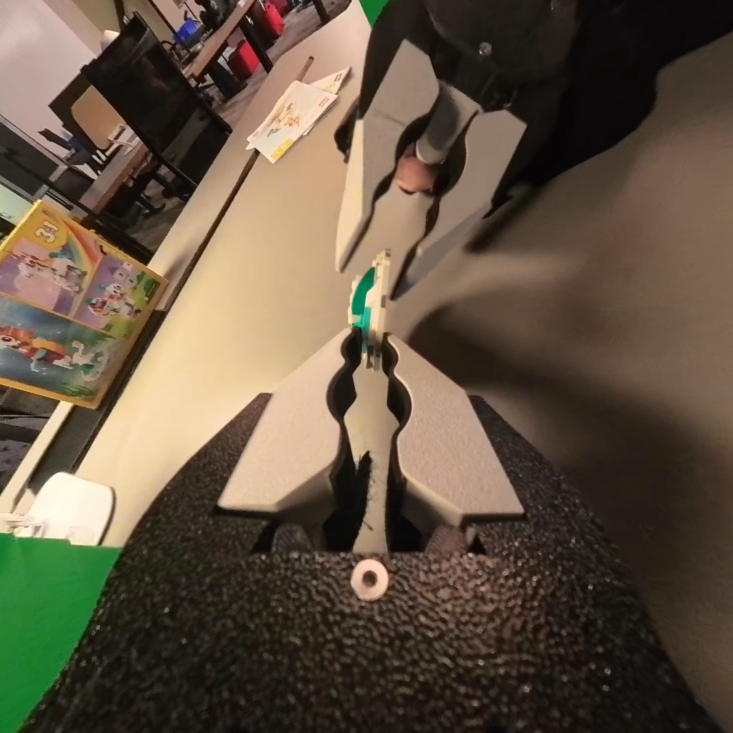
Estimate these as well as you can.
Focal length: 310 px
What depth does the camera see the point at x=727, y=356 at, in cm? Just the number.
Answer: 11.9
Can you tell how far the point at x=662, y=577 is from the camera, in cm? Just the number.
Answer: 10.3
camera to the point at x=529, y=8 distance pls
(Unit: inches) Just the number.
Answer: 5.4
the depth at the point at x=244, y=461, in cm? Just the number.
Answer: 7.4
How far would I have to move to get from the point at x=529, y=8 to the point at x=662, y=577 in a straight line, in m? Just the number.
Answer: 0.236
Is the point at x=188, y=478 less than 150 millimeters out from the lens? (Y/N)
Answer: Y
